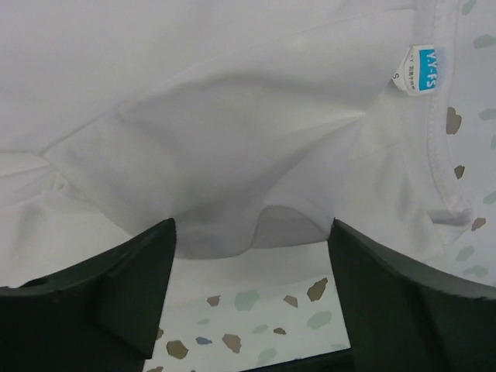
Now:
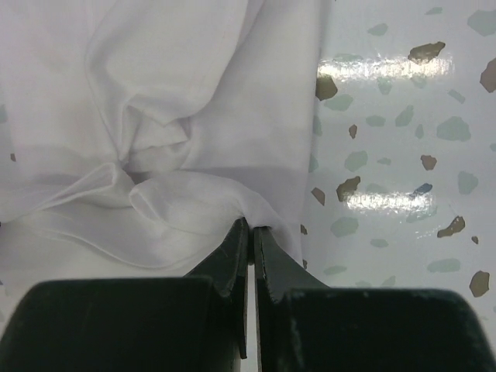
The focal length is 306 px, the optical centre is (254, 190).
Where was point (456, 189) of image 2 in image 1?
out of view
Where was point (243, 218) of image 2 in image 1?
moved
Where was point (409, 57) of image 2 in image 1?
out of view
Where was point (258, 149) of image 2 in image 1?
out of view
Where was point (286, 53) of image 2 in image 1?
out of view
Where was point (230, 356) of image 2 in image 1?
on the gripper
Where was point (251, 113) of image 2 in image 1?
out of view
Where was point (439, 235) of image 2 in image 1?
out of view
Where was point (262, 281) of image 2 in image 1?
on the gripper
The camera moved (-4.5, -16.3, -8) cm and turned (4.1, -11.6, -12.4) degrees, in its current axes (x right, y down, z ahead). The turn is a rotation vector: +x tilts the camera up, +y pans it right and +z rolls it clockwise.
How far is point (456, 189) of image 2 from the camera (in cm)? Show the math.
In image 1: out of view, so can't triangulate
Depth ≈ 19.5 cm
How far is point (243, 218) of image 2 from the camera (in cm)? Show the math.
In image 1: it moved, so can't triangulate
Depth ≈ 14.5 cm
